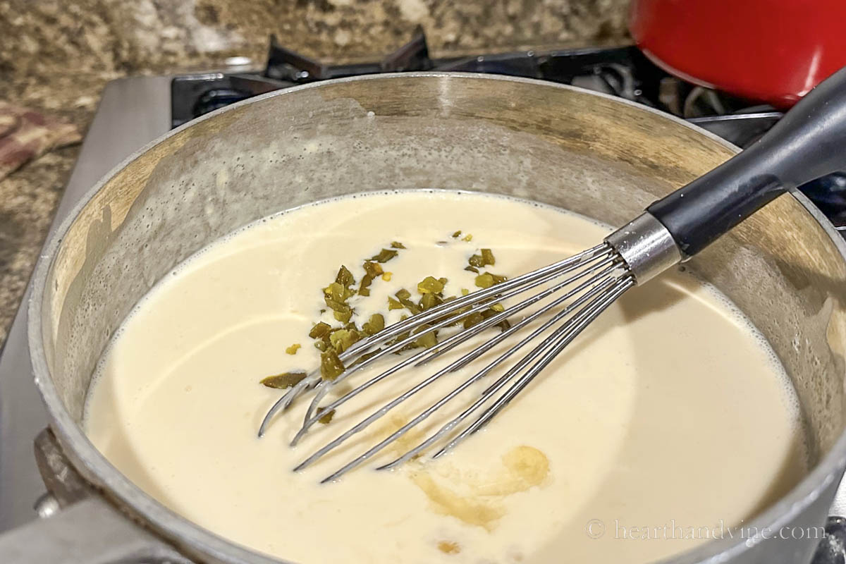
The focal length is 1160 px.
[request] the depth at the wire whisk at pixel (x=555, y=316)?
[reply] Approximately 35.3 cm.
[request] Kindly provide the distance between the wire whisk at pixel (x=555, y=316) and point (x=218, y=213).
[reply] Approximately 15.7 cm.
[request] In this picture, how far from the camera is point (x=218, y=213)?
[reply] Approximately 44.8 cm.
